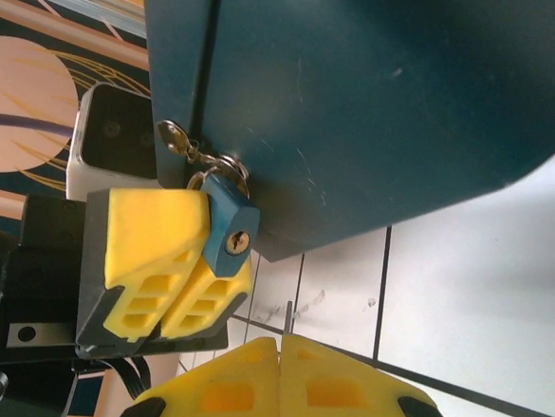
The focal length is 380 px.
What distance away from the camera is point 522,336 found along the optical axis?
0.125 metres

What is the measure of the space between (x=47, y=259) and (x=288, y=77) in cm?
13.8

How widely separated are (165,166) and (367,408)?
125 millimetres

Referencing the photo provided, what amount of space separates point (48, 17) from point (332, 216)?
2.735 feet

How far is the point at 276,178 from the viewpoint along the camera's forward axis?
4.41 inches

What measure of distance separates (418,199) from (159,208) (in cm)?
8.0

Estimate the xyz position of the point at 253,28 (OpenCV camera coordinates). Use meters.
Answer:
(-0.004, -0.032, 0.068)

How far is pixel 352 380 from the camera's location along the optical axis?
0.226 feet

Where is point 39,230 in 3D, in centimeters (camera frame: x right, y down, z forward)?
(-10.1, 0.9, 15.5)

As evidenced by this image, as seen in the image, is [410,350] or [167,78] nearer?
[167,78]

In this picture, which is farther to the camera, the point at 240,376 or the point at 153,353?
the point at 153,353

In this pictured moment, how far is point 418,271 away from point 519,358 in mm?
58

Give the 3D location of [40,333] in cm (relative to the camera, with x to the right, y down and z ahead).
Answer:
(-9.7, 5.1, 15.0)

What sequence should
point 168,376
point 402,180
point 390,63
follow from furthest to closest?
point 168,376
point 402,180
point 390,63

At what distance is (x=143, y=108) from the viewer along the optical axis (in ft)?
0.636

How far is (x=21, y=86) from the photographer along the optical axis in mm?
673

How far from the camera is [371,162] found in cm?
7.9

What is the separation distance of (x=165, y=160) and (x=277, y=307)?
19.5 centimetres

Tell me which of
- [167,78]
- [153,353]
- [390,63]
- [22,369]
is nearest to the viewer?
[390,63]

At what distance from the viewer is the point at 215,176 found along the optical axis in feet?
0.404

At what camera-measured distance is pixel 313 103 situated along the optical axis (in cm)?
7.4

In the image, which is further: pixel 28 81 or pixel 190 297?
pixel 28 81

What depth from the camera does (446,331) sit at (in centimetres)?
15.2
